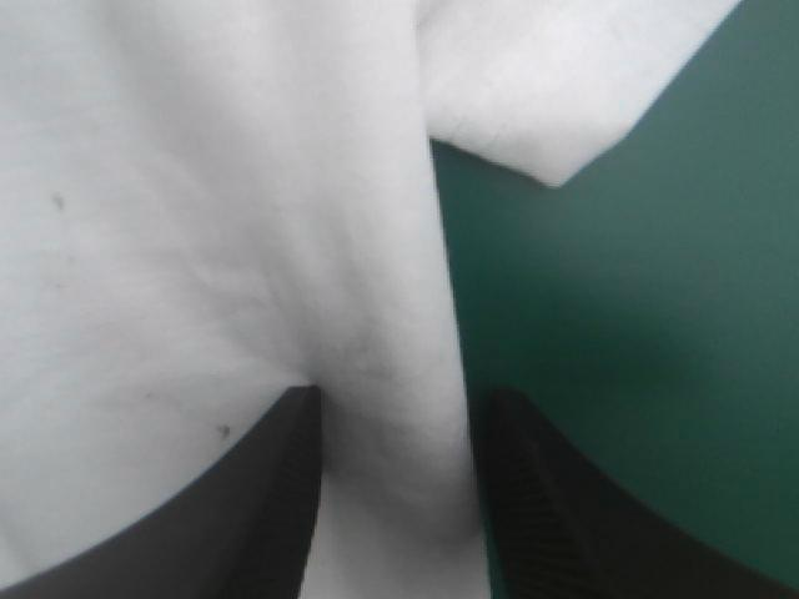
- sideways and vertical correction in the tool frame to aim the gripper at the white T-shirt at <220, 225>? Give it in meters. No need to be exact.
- Move the gripper 0.04 m left and 0.04 m up.
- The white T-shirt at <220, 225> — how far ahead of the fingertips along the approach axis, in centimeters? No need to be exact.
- Estimated 1 cm.
